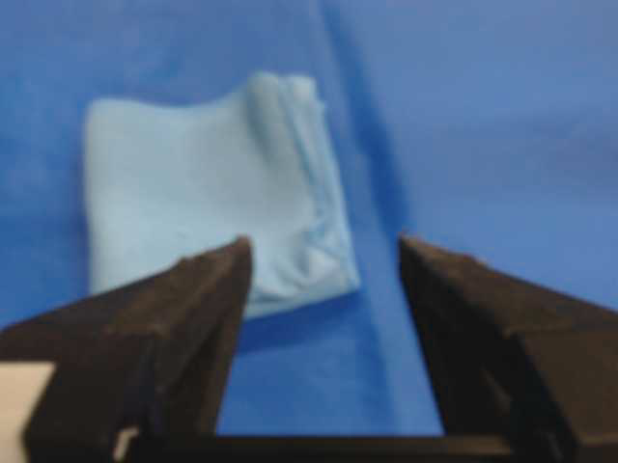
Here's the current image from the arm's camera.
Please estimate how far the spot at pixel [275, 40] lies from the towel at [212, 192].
134 millimetres.
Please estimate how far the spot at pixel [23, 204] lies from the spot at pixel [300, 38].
210 millimetres.
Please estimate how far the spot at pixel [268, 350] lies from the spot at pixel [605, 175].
215 millimetres.
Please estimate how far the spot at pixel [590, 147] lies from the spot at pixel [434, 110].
94 millimetres.
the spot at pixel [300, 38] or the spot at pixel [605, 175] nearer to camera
The spot at pixel [605, 175].
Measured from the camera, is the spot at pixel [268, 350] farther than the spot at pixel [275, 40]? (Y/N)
N.
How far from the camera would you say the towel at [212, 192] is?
347 millimetres.
